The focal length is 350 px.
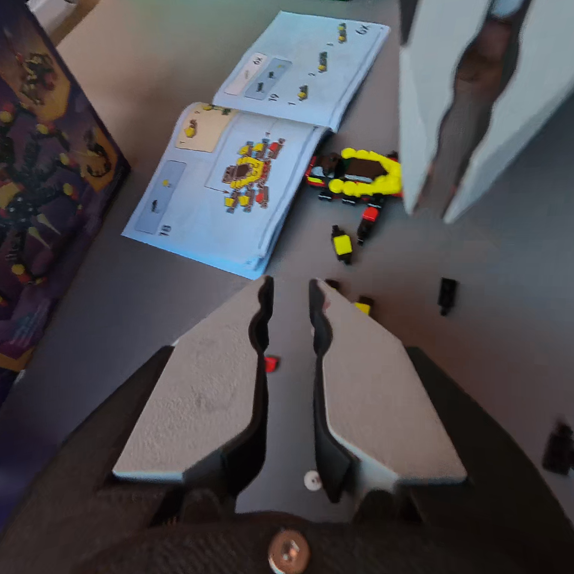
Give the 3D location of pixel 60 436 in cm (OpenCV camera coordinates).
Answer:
(-11.9, 7.9, 17.7)

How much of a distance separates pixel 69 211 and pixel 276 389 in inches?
6.38

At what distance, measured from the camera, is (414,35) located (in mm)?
141

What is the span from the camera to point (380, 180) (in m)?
0.205

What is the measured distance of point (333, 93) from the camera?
0.890 ft

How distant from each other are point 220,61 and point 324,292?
0.283 meters

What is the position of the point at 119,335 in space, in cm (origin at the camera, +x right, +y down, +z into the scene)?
(-9.8, 2.9, 20.1)

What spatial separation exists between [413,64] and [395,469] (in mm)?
149

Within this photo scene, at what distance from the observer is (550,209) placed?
0.209 meters

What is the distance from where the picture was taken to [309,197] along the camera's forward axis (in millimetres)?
234

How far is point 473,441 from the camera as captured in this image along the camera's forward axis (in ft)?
0.219

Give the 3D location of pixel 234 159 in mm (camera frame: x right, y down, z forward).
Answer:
(-35, -82, 234)

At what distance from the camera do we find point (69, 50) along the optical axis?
1.135ft

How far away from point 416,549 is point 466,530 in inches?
0.46

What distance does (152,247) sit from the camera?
22.8 centimetres

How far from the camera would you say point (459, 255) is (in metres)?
0.201
